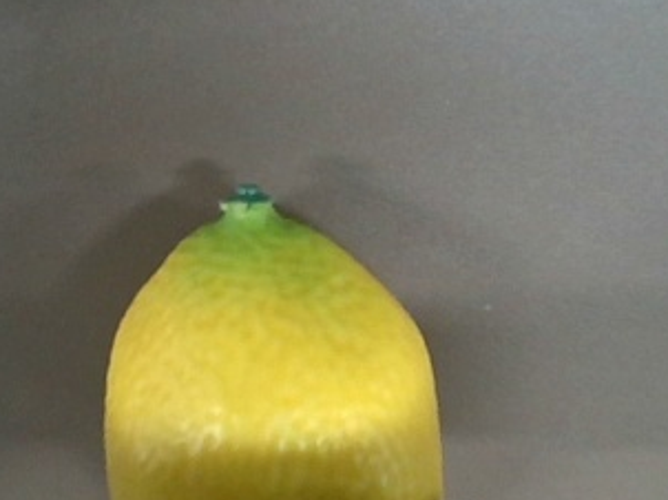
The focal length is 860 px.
Q1. Identify the one closer to the camera: the spot at (514, 445) or the spot at (341, 370).
A1. The spot at (341, 370).

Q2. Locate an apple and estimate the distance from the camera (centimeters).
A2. Not visible.

Q3. Find a lemon. Give the pixel, then the depth in centimeters.
A3. (273, 448), 12.9 centimetres

Q4. the depth at the spot at (51, 12), in centimeters?
A4. 14.3 centimetres.

